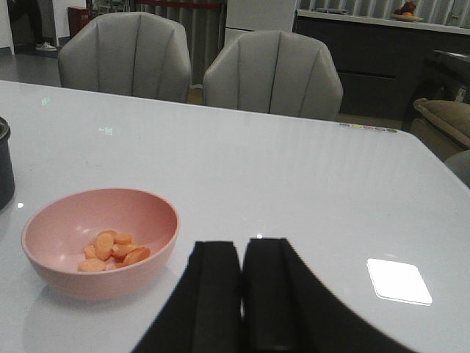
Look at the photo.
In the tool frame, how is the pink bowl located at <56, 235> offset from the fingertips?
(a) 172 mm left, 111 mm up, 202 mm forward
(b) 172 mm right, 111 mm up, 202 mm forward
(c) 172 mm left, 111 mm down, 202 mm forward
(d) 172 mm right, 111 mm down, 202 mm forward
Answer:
(c)
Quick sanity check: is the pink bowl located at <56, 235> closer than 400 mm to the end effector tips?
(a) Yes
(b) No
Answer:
(a)
